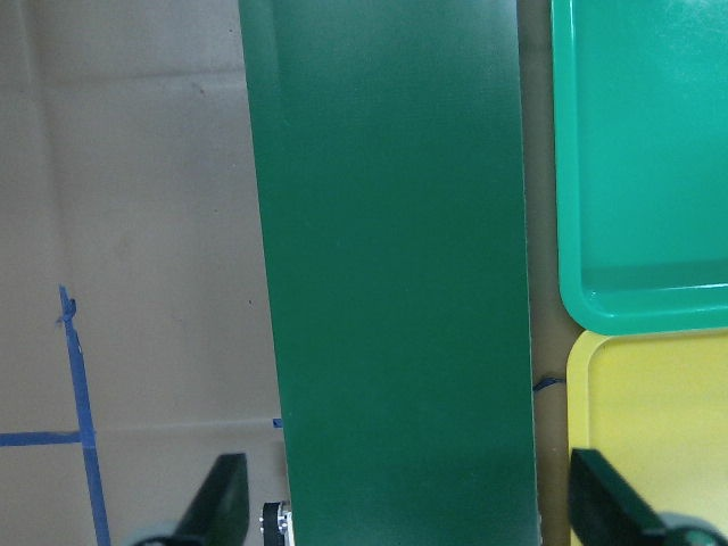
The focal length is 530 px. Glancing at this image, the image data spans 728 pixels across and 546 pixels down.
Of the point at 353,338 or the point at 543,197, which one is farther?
the point at 543,197

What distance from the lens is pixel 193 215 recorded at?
0.37m

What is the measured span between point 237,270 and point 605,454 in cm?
30.1

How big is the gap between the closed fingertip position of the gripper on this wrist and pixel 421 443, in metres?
0.16

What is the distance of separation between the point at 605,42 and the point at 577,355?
209 millimetres

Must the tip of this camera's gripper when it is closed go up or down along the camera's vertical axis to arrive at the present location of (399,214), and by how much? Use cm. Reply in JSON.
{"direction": "up", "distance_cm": 9.1}

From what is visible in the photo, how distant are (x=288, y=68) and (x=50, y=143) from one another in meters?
0.19

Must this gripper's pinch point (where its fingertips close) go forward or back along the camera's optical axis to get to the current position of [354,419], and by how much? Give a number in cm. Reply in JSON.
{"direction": "forward", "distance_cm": 15.0}

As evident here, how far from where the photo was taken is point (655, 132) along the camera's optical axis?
35.5 centimetres

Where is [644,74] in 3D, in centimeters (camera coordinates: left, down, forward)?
(-18.3, -13.0, 35.0)

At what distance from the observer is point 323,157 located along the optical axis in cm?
28.9

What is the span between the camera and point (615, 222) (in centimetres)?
36.4

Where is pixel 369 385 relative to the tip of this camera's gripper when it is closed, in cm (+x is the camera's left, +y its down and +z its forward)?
(1.2, 0.7, 14.7)

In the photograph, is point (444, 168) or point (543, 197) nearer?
point (444, 168)

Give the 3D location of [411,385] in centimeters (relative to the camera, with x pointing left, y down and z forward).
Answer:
(-2.4, 6.7, 30.7)

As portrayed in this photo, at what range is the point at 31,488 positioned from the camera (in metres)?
0.40

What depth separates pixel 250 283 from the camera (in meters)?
0.37

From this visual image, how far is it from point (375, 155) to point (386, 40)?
0.06m

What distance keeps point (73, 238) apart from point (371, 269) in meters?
0.22

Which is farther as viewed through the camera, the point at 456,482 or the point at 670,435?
the point at 670,435

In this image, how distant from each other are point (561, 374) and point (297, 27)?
0.950 feet

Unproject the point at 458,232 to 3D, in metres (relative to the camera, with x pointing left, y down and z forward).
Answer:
(-0.049, -0.021, 0.295)

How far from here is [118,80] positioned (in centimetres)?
35.5

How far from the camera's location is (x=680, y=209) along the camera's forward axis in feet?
1.19

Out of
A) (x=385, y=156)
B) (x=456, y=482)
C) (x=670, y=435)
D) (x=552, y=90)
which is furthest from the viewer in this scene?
(x=670, y=435)

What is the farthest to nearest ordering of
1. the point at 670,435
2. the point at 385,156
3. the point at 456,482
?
the point at 670,435 > the point at 456,482 > the point at 385,156

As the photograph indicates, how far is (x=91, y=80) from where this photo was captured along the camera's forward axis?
0.35 meters
